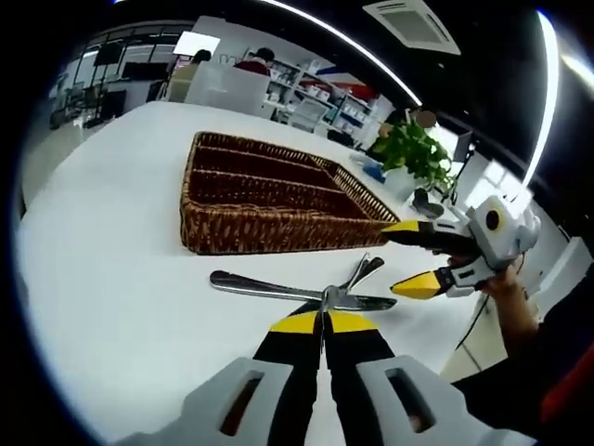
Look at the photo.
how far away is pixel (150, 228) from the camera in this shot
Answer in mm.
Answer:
158 millimetres.
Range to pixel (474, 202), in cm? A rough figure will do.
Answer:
325 centimetres.
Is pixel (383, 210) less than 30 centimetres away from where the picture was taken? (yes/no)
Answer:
No.
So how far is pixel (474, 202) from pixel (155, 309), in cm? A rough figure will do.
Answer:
489 centimetres.
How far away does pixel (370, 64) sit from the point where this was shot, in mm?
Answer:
3281 millimetres.
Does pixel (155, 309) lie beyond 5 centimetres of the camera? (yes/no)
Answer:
Yes.
